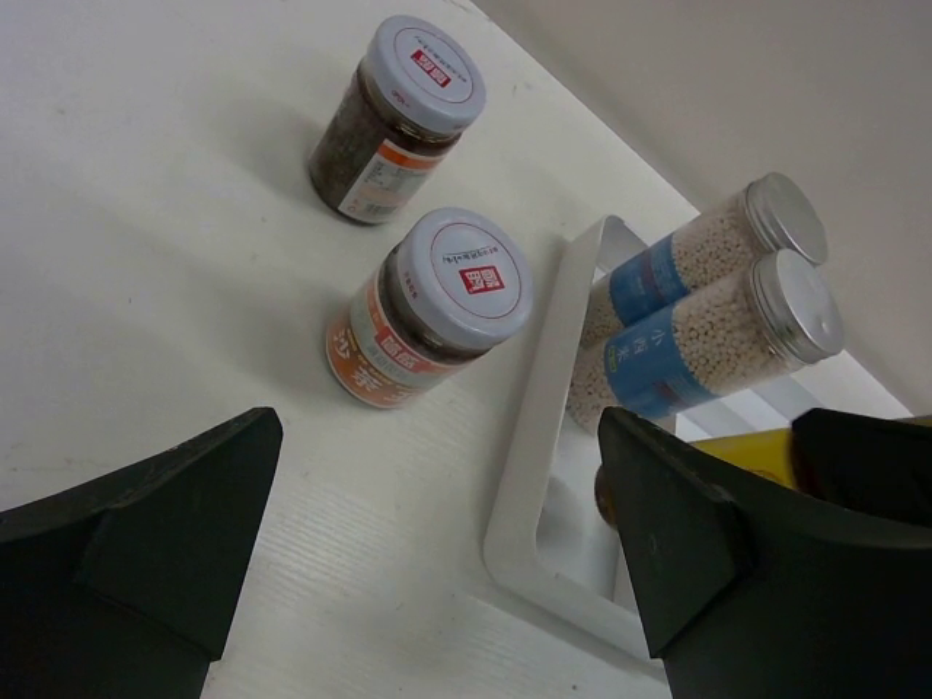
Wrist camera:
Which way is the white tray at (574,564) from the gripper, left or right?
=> right
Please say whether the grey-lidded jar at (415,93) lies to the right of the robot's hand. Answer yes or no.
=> no
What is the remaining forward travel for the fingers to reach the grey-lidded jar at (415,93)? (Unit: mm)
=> 172 millimetres
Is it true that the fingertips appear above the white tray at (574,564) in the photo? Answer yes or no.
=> yes
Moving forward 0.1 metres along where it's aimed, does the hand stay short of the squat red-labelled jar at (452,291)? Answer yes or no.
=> no
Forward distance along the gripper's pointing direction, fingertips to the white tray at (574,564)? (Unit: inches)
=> 1.3 inches
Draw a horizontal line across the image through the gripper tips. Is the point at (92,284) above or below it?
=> above
